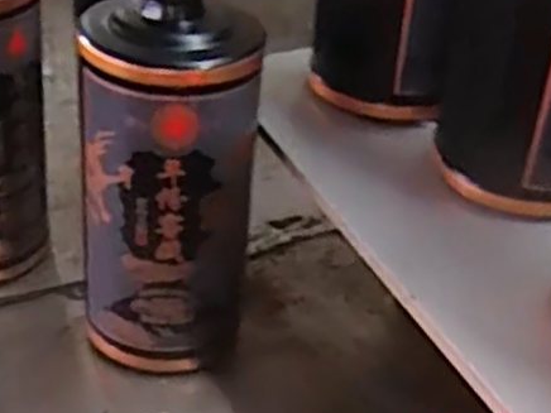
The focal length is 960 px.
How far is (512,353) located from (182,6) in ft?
0.625

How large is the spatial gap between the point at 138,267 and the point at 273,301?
0.114 m

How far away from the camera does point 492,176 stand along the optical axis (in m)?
0.394

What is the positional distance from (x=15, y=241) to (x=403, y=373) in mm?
216

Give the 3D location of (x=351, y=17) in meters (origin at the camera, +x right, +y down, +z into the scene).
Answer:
(0.035, -0.088, 0.452)

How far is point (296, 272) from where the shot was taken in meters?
0.553

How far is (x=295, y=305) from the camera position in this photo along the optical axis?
527 millimetres

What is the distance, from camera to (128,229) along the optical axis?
427mm

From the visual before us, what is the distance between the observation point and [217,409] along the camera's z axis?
0.458 metres

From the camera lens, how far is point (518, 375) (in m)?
0.333

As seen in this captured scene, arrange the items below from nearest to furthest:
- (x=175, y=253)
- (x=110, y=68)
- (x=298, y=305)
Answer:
1. (x=110, y=68)
2. (x=175, y=253)
3. (x=298, y=305)

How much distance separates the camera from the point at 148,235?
42.7cm

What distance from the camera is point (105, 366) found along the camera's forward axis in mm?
474

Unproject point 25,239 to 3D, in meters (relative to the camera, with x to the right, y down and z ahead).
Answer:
(-0.135, 0.018, 0.519)

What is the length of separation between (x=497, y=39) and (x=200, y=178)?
13.7cm

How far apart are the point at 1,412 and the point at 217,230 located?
13.2 centimetres

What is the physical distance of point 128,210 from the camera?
42.4 cm

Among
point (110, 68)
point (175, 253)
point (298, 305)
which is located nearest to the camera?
point (110, 68)

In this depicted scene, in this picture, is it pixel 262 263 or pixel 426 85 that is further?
pixel 262 263

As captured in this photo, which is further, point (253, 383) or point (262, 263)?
point (262, 263)

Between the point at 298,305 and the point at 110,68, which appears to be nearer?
the point at 110,68

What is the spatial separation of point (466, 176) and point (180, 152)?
12.1 centimetres

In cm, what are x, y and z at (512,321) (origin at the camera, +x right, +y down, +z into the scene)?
(8.6, 4.2, 34.9)
